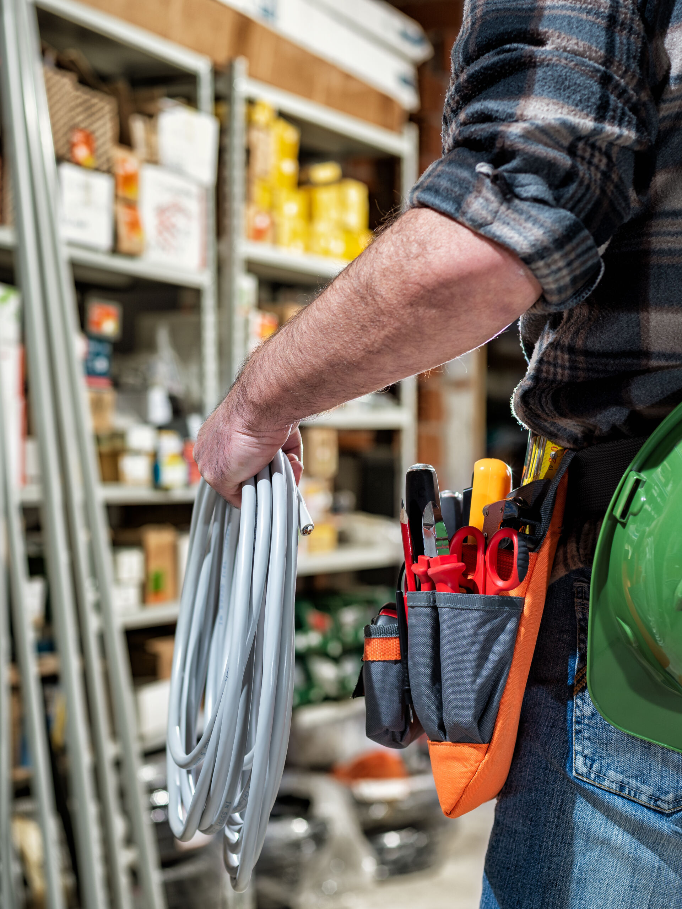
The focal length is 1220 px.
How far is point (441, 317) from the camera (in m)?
0.89
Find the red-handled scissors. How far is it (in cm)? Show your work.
Pixel: (490, 560)
Edges: (450, 541), (525, 576)
Size in pixels = √((525 - 450)² + (576 - 541)²) = 83 px
Physical size ≈ 6.9 cm
Depth = focal length × physical size / size in pixels = 1220 × 6.9 / 83 = 101.4 cm
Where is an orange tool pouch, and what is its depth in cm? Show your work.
Pixel: (476, 670)
Edges: (443, 809), (568, 452)
Size in pixels = √((568 - 443)² + (809 - 452)²) = 378 px
Physical size ≈ 30.9 cm
Depth = focal length × physical size / size in pixels = 1220 × 30.9 / 378 = 99.7 cm
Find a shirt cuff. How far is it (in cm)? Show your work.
Pixel: (515, 222)
Edges: (434, 162), (596, 284)
Size in pixels = √((596 - 434)² + (284 - 162)²) = 203 px
Physical size ≈ 14.5 cm
Depth = focal length × physical size / size in pixels = 1220 × 14.5 / 203 = 87.1 cm
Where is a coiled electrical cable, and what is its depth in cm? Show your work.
Pixel: (236, 665)
Edges: (232, 883), (279, 455)
Size in pixels = √((279 - 232)² + (883 - 455)²) = 431 px
Physical size ≈ 39.5 cm
Depth = focal length × physical size / size in pixels = 1220 × 39.5 / 431 = 111.8 cm
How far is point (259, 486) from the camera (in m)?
1.11
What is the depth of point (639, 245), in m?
0.95
